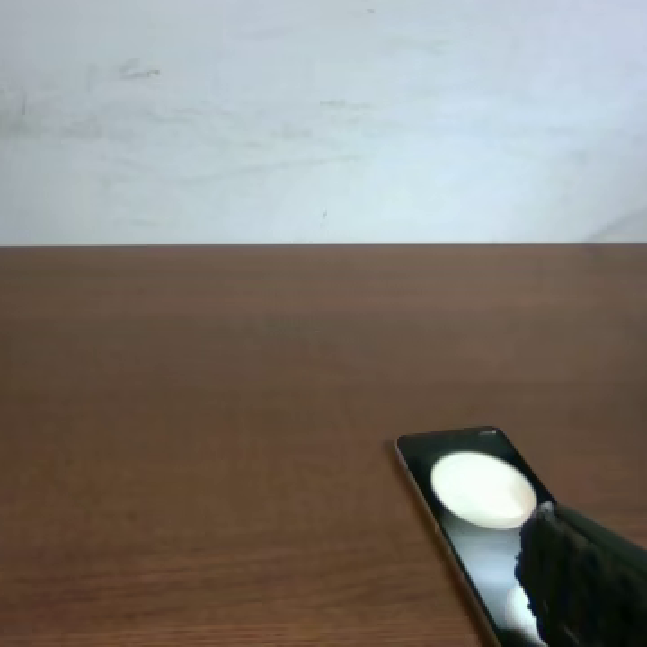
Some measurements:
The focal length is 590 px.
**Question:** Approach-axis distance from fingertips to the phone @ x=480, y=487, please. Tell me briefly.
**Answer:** Approx. 18.2 cm.

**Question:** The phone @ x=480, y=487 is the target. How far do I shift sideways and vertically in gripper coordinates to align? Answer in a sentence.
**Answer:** Move the gripper 12.2 cm to the right and 15.3 cm down.

